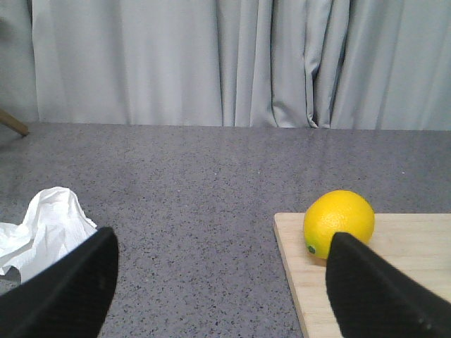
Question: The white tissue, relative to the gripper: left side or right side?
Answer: Left.

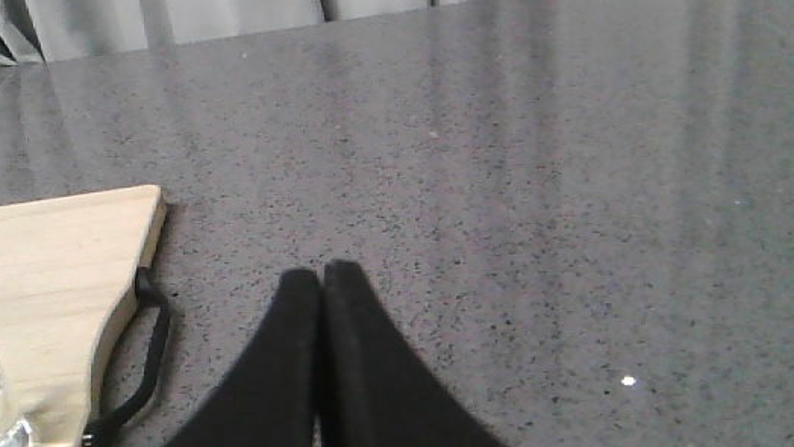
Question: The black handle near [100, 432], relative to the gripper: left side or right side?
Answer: Left.

